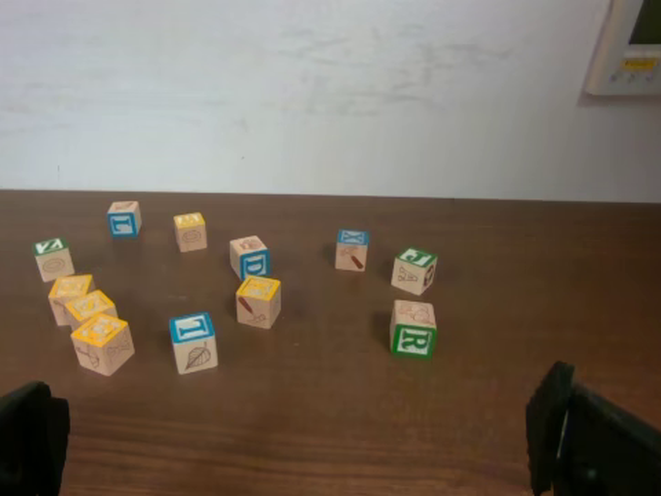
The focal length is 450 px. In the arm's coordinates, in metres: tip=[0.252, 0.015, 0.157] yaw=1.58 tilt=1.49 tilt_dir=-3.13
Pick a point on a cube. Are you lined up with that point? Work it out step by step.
Cube: at (102, 336)
Going straight down, the gripper lands: below the picture
Offset right in the picture ≈ -0.130 m
Offset up in the picture ≈ 0.186 m
Picture right, in the arm's axes = (cos(yaw), sin(yaw)) = (cos(1.58), sin(1.58)) = (-0.009, 1.000)
Picture up, in the arm's axes = (-sin(yaw), cos(yaw)) = (-1.000, -0.009)
Move = offset right * picture right + offset up * picture up = -0.130 * (-0.009, 1.000) + 0.186 * (-1.000, -0.009) = (-0.185, -0.132) m
New position = tip + move = (0.252, 0.015) + (-0.185, -0.132) = (0.067, -0.117) m
Length of the move = sqrt((-0.185)^2 + (-0.132)^2) = 0.227 m
Lined up (within 0.02 m)? 0.227 >= 0.02, so no
